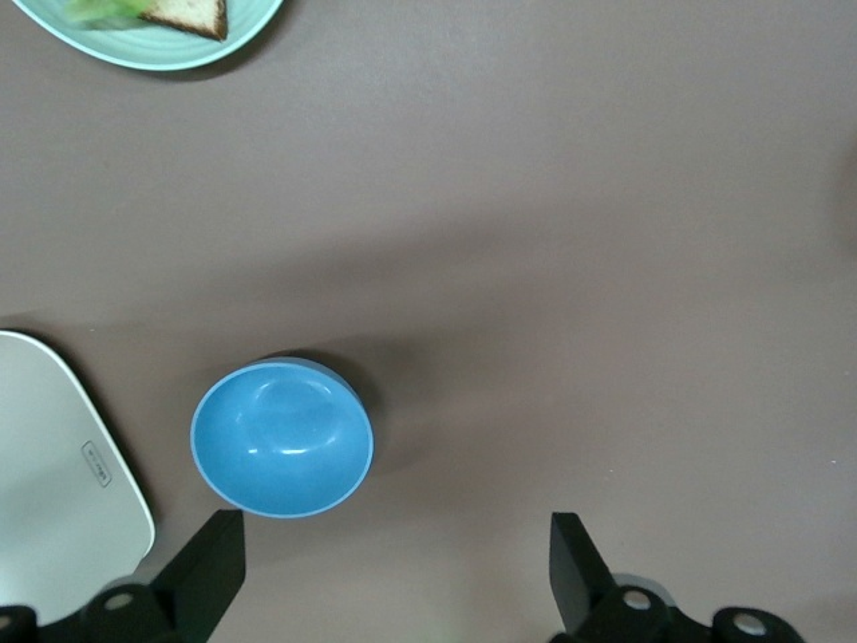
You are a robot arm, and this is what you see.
Prompt: Taking min over x of the image's centre point and the green plate at (141,46), which would be picked, the object or the centre?
Response: The object.

Prompt: Suppose the picture is shown in a mirror. Does the blue bowl at (281,432) then appear on the right?
Response: Yes.

